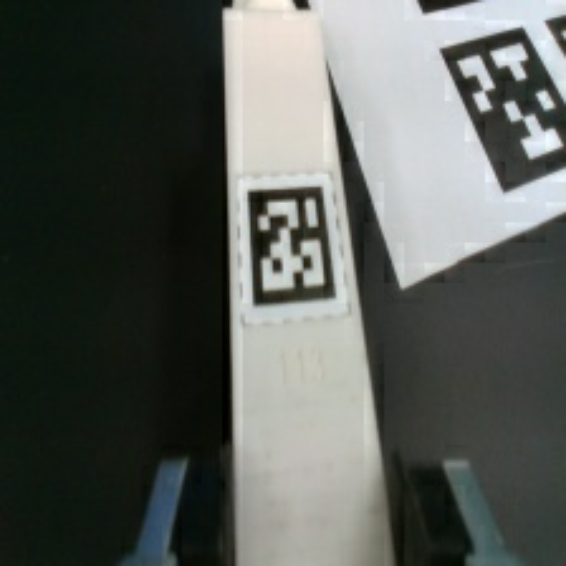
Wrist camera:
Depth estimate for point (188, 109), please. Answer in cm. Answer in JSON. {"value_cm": 15.3}
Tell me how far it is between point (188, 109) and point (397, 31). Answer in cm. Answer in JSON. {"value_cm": 9.6}
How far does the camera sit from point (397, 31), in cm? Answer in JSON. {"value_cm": 18.0}
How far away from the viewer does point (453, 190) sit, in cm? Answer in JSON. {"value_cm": 15.3}
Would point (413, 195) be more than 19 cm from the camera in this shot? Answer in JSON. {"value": false}
